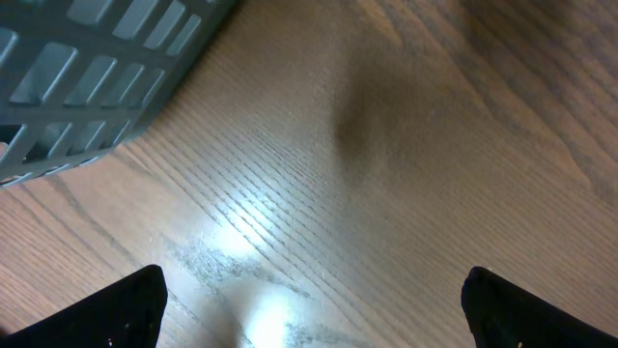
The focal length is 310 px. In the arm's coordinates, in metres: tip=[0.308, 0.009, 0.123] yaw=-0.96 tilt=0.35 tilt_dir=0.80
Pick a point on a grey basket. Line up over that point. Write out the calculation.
Grey basket: pixel (98, 54)
Going straight down, the gripper lands at: (323, 200)
Gap right in the image ≈ -0.088 m
Gap up in the image ≈ 0.078 m
Image right, in the arm's axes = (cos(yaw), sin(yaw)) = (cos(-0.96), sin(-0.96)) = (0.574, -0.819)
Image up, in the arm's axes = (-sin(yaw), cos(yaw)) = (0.819, 0.574)
Move = gap right * image right + gap up * image up = -0.088 * (0.574, -0.819) + 0.078 * (0.819, 0.574) = (0.013, 0.117) m
Target = tip + move = (0.308, 0.009) + (0.013, 0.117) = (0.321, 0.126) m
Distance to move = sqrt(0.013^2 + 0.117^2) = 0.118 m
Lined up to begin with (within 0.02 m)? 0.118 >= 0.02, so no
